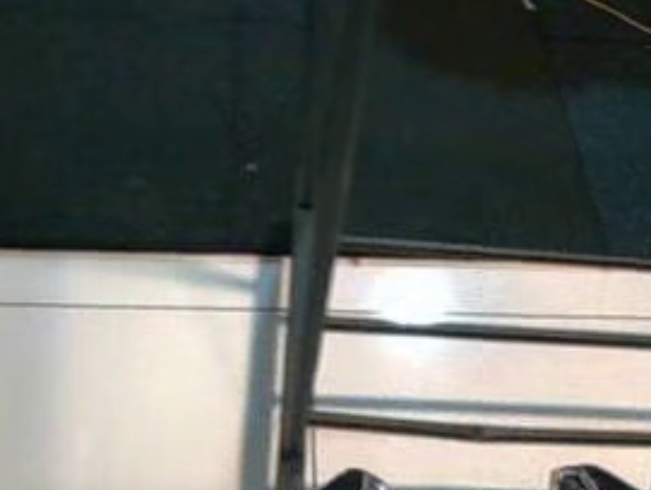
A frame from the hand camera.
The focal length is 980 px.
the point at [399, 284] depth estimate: 44.0 in
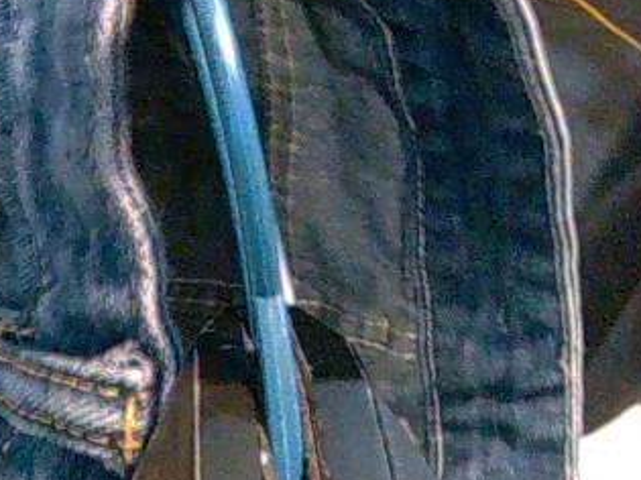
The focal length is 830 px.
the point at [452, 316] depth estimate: 5.9 in
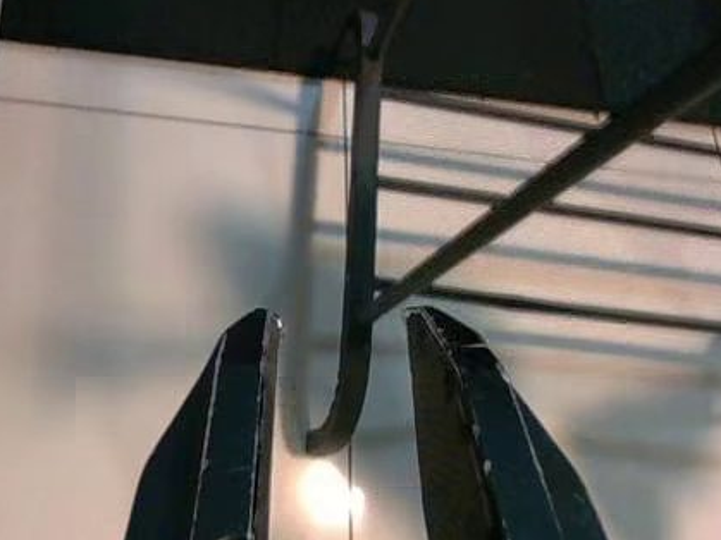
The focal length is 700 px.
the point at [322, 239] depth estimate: 29.8 in
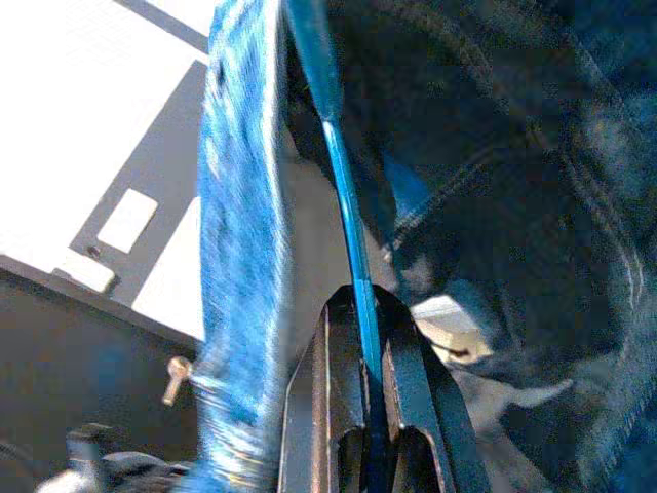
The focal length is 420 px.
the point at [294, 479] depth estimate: 2.5 in
